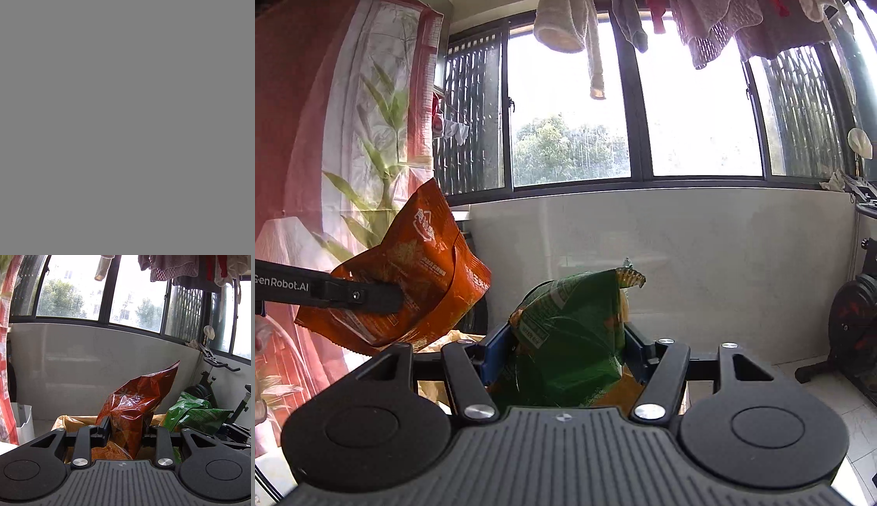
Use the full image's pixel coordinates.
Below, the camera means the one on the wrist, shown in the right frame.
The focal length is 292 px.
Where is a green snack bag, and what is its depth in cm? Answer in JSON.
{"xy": [578, 331], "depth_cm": 11.0}
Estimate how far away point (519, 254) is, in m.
1.48
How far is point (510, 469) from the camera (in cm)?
4.0
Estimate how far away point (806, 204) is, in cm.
112.1
